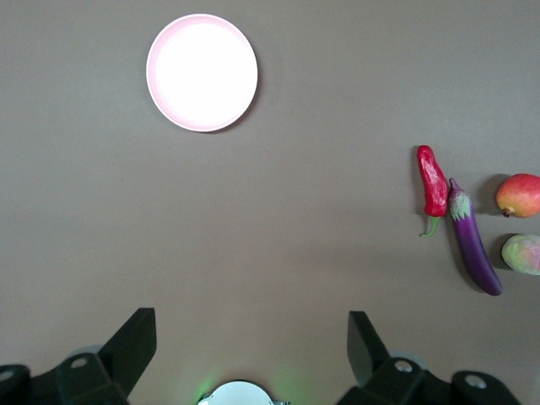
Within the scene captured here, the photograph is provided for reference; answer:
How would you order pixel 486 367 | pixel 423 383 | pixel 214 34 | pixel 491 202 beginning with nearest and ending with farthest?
pixel 423 383 < pixel 214 34 < pixel 491 202 < pixel 486 367

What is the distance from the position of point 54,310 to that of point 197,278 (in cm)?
31.8

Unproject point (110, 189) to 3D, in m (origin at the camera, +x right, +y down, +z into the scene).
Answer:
(-0.318, -0.033, 0.640)

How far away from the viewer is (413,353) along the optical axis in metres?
0.681

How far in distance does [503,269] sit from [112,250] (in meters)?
0.788

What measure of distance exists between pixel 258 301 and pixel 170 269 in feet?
0.630

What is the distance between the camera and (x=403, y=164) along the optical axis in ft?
2.031

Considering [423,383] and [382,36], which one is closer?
[423,383]

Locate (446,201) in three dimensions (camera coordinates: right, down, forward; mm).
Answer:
(323, -9, 603)

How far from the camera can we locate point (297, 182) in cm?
62.8

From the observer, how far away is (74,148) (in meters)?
0.628

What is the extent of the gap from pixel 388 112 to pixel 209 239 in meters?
0.418

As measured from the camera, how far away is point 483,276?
0.619m

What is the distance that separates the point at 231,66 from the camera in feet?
1.926

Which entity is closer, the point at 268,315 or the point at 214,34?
the point at 214,34

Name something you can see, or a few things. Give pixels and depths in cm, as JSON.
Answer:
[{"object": "pink plate", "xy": [202, 72], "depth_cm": 59.1}]

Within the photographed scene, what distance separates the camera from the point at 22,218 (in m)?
0.655

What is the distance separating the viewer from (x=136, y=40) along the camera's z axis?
0.591 meters
